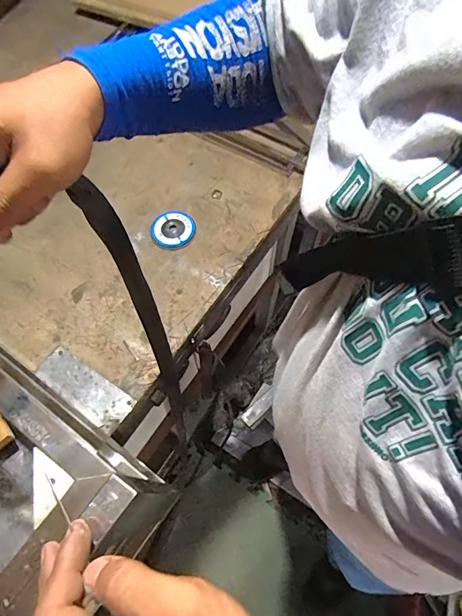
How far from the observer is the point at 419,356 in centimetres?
24.1

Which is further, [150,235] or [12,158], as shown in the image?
[150,235]

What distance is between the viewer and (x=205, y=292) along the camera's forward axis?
768 millimetres

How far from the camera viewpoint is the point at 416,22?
0.22 metres

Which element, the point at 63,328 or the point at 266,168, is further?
the point at 266,168

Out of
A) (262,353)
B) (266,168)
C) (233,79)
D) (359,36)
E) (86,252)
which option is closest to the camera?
(359,36)

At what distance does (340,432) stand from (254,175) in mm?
703

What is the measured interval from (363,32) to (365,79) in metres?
0.03

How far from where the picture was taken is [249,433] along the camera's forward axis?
4.558 ft

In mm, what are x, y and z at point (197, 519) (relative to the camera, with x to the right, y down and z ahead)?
(-110, 703, 1240)

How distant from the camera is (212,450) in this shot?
135.1 cm

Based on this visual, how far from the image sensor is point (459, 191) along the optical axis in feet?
0.65

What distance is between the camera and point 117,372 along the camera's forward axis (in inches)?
27.06

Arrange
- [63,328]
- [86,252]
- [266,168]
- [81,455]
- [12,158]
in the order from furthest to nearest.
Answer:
[266,168], [86,252], [63,328], [81,455], [12,158]

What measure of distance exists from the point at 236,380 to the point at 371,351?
1.23 metres

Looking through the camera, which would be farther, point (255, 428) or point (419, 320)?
point (255, 428)

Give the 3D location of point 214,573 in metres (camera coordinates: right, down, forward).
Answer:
(-0.052, 0.846, 1.185)

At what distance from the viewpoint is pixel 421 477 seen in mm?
253

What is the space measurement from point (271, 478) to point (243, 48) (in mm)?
1275

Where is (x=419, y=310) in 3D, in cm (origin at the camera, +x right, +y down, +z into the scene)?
(10.6, 0.3, 23.0)

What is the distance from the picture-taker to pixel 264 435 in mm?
1388

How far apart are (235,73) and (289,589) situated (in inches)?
54.34

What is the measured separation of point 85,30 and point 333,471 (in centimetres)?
123.3
